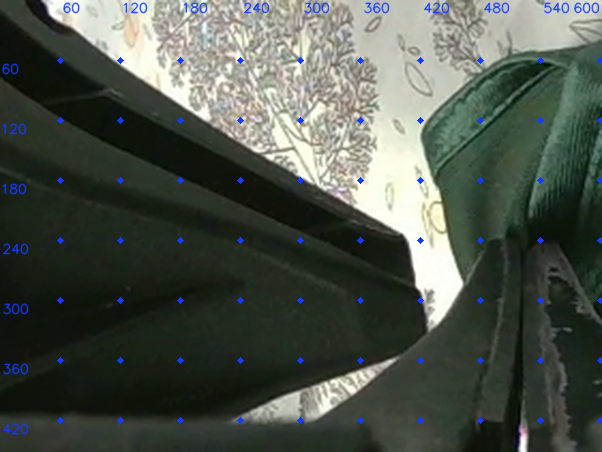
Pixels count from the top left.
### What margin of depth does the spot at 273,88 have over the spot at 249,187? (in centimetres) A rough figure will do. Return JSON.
{"result_cm": 11}

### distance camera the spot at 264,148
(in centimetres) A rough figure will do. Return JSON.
{"result_cm": 28}

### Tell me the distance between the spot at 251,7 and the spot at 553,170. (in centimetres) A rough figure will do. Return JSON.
{"result_cm": 16}

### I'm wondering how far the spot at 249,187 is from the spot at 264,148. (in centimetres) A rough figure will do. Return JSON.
{"result_cm": 12}

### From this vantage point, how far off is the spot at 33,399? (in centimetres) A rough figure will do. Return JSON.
{"result_cm": 16}

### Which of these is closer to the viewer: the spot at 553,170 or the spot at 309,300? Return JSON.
{"result": "spot at 553,170"}

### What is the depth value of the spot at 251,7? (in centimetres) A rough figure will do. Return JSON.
{"result_cm": 28}

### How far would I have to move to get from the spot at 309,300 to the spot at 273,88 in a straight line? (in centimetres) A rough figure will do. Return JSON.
{"result_cm": 12}

